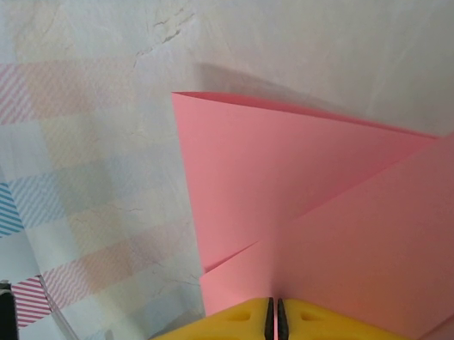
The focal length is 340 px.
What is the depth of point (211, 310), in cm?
11.9
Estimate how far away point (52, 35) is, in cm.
15.8
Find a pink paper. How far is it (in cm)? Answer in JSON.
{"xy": [396, 254], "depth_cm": 6.1}
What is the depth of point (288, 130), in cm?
6.7
